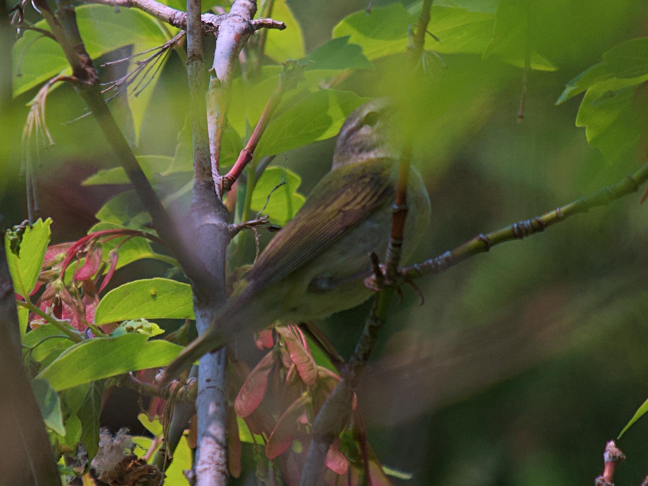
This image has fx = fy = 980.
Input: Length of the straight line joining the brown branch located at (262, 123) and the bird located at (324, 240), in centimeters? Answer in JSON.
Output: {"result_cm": 4.5}
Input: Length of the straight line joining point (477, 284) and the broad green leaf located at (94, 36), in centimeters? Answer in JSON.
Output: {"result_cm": 16.9}
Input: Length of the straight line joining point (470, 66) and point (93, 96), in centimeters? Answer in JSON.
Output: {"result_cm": 9.2}
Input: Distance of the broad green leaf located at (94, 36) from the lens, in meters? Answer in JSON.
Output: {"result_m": 0.329}
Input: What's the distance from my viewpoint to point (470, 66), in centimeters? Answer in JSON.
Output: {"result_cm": 16.2}
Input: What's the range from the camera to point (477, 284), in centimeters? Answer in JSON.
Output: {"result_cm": 37.9}
